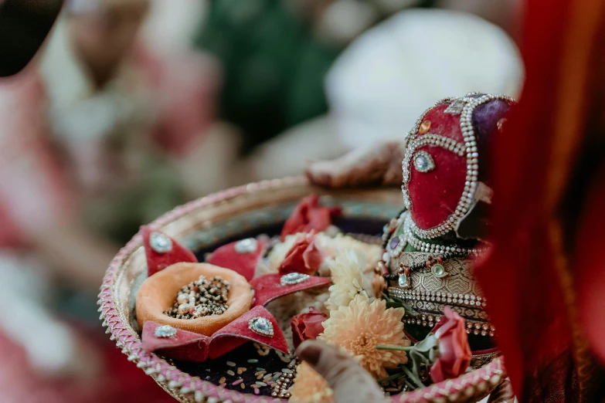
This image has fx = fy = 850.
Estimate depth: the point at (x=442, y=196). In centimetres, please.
65.5 centimetres
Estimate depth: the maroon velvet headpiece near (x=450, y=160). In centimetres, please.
64.6 centimetres
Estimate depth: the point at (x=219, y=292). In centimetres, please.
76.0 centimetres
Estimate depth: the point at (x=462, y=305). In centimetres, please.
67.3 centimetres
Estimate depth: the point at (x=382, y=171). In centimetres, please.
94.0 centimetres
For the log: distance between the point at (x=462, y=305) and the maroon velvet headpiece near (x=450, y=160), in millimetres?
118 millimetres
